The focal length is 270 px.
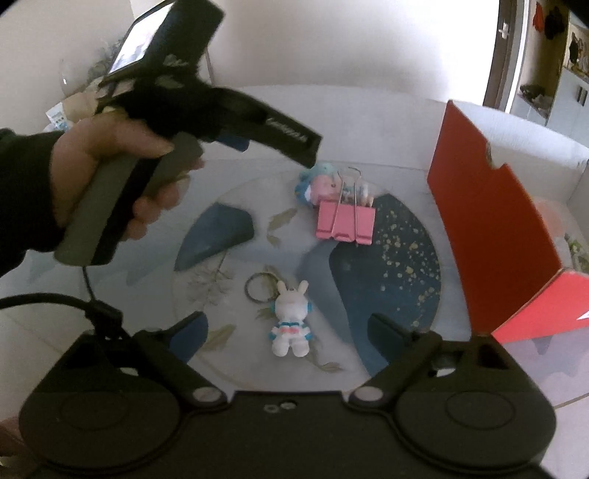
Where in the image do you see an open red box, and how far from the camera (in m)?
[489, 228], 0.161 m

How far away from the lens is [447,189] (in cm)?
23.4

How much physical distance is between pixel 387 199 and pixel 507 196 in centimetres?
14.4

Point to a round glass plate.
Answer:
(405, 265)

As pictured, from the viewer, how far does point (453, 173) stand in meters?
0.22

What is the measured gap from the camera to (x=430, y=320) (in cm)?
18.9

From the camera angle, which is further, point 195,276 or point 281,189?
point 281,189

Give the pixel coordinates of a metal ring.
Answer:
[259,286]

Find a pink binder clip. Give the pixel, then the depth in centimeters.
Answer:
[345,223], 23.5 centimeters

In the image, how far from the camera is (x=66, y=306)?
216 mm

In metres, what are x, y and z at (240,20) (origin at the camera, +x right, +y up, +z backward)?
(-0.199, 0.961, -0.820)

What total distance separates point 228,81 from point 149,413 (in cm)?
133.1

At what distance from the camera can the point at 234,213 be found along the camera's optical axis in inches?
10.89

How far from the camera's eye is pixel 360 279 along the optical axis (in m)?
0.22

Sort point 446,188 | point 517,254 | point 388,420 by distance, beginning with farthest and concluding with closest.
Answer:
point 446,188 → point 517,254 → point 388,420

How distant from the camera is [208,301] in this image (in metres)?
0.21

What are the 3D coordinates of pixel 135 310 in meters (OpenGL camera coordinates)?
(-0.137, -0.051, -0.213)

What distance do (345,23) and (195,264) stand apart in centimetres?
111.9

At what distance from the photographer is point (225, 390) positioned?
169 millimetres

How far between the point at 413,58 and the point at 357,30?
0.26 meters

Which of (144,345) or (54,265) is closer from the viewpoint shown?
(144,345)
